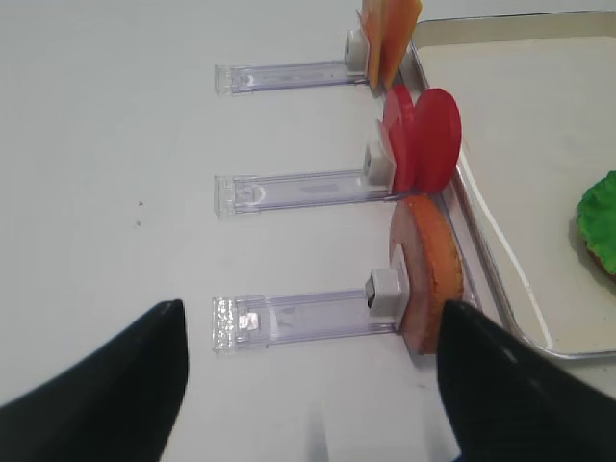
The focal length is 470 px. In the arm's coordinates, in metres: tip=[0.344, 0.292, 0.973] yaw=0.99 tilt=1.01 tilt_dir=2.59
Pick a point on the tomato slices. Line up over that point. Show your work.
Tomato slices: at (423, 141)
Where the gripper would land: (325, 457)
Gap right in the image ≈ 0.081 m
Gap up in the image ≈ 0.199 m
Image right, in the arm's axes = (cos(yaw), sin(yaw)) = (cos(0.99), sin(0.99)) = (0.549, 0.836)
Image up, in the arm's axes = (-sin(yaw), cos(yaw)) = (-0.836, 0.549)
Move = gap right × image right + gap up × image up = 0.081 × (0.549, 0.836) + 0.199 × (-0.836, 0.549) = (-0.122, 0.177) m
New position = tip + move = (0.344, 0.292) + (-0.122, 0.177) = (0.222, 0.469) m
Length of the move = √((-0.122)² + 0.177²) = 0.215 m
Lined up already (within 0.02 m)? 0.215 ≥ 0.02, so no
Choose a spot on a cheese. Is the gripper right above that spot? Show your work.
Cheese: at (390, 34)
Where the gripper would land: (325, 457)
Gap right in the image ≈ 0.069 m
Gap up in the image ≈ 0.328 m
Image right, in the arm's axes = (cos(yaw), sin(yaw)) = (cos(0.99), sin(0.99)) = (0.549, 0.836)
Image up, in the arm's axes = (-sin(yaw), cos(yaw)) = (-0.836, 0.549)
Move = gap right × image right + gap up × image up = 0.069 × (0.549, 0.836) + 0.328 × (-0.836, 0.549) = (-0.236, 0.238) m
New position = tip + move = (0.344, 0.292) + (-0.236, 0.238) = (0.108, 0.530) m
Length of the move = √((-0.236)² + 0.238²) = 0.335 m
Lined up (within 0.02 m)? 0.335 ≥ 0.02, so no
